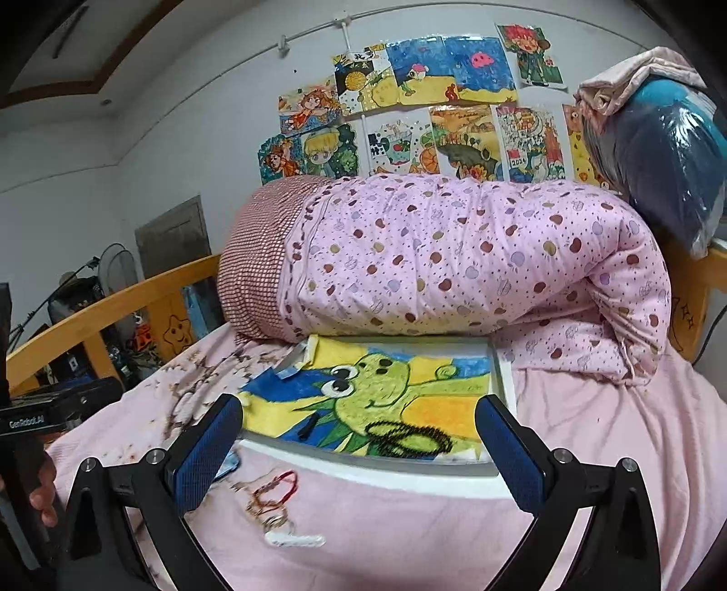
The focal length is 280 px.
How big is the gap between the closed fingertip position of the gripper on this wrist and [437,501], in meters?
0.189

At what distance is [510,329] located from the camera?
0.413 metres

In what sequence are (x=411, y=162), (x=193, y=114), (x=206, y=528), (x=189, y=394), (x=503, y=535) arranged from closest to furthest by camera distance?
1. (x=503, y=535)
2. (x=206, y=528)
3. (x=189, y=394)
4. (x=411, y=162)
5. (x=193, y=114)

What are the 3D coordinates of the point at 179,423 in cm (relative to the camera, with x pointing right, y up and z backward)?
(-28.2, -16.7, -35.0)

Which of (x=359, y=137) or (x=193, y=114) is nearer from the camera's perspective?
(x=359, y=137)

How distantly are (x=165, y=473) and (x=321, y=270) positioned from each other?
43.3cm

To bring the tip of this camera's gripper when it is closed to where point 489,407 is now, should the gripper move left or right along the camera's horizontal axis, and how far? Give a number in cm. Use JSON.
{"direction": "right", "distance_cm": 4.9}

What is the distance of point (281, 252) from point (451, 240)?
0.317 meters

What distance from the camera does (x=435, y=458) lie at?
0.780 feet

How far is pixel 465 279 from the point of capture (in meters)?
0.353

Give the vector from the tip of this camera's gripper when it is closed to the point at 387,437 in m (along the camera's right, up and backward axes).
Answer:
(0.034, -0.108, -0.186)

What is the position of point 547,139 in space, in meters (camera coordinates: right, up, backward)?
(0.738, 0.691, -0.738)

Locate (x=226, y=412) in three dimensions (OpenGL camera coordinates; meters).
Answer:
(-0.050, -0.036, -0.093)

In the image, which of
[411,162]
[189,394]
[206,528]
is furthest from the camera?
[411,162]

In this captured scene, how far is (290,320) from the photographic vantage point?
0.496 metres

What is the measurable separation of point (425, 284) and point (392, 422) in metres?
0.194

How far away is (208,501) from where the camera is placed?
0.782ft

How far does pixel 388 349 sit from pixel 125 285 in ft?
6.890

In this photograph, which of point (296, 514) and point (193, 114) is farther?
point (193, 114)

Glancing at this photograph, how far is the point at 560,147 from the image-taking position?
0.732 metres

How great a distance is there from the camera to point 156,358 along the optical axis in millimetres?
1737

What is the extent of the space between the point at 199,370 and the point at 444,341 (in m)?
0.478

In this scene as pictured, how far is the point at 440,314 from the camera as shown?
1.262ft

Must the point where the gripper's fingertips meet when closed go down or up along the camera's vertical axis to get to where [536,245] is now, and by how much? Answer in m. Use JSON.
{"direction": "up", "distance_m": 0.127}

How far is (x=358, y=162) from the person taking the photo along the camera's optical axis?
3.324ft

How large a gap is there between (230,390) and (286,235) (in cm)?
31.4

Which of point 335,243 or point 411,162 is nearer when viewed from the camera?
point 335,243
